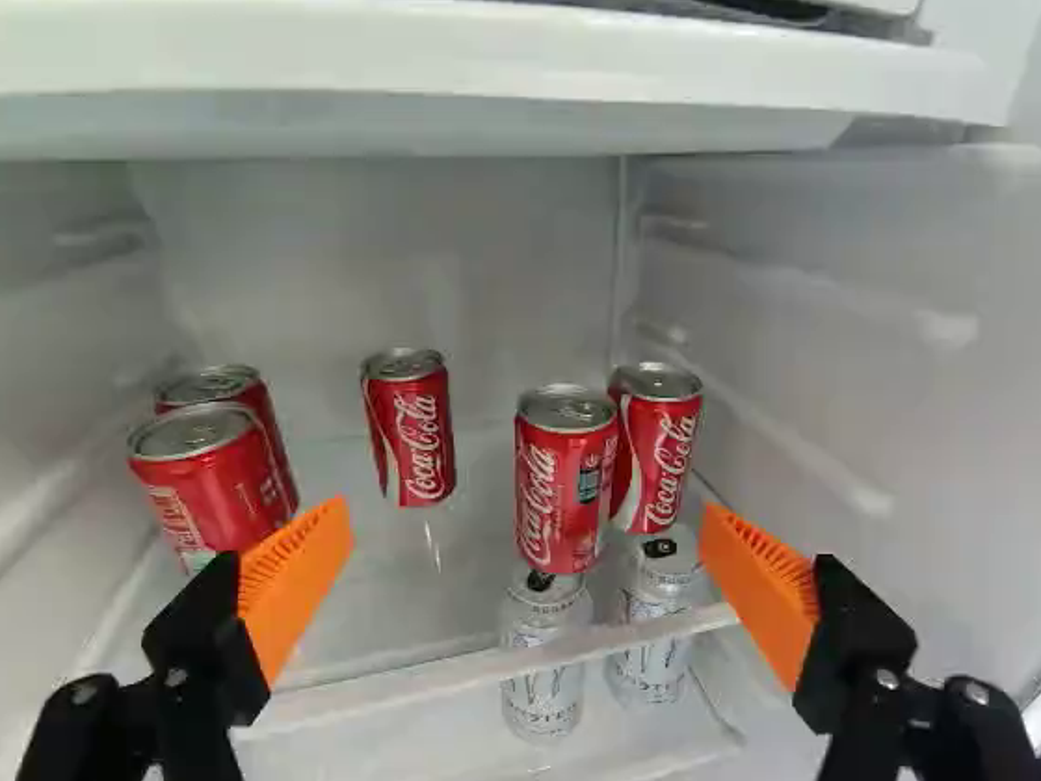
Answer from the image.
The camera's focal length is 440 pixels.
The span of the single red can at pixel (411,437) from edge to edge is 0.05 m.
The longest visible dimension of the single red can at pixel (411,437) is 0.11 m.
Between the white ledge at pixel (474,69) and the single red can at pixel (411,437), the one lying at greater depth is the single red can.
